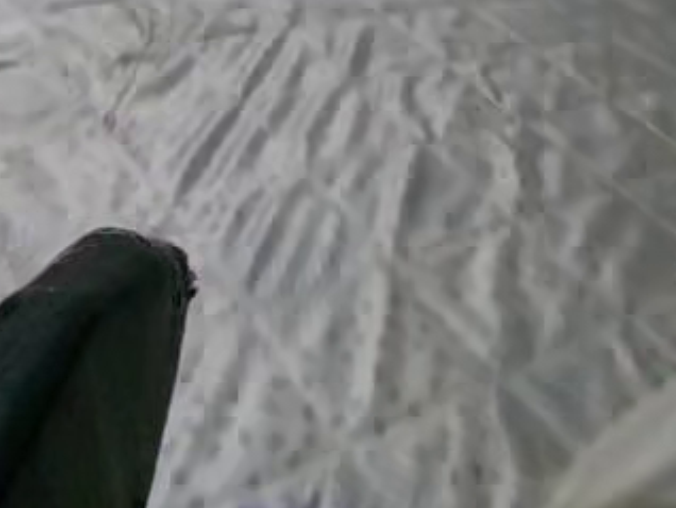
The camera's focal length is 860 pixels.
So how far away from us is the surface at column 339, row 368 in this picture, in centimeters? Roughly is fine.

45 cm.

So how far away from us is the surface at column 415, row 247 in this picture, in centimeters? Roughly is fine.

53 cm.

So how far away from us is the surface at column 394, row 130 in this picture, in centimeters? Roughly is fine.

62 cm.

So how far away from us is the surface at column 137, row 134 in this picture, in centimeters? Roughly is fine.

59 cm.

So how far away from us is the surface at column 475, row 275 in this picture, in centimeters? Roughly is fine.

51 cm.

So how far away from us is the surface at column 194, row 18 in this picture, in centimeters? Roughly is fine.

72 cm.

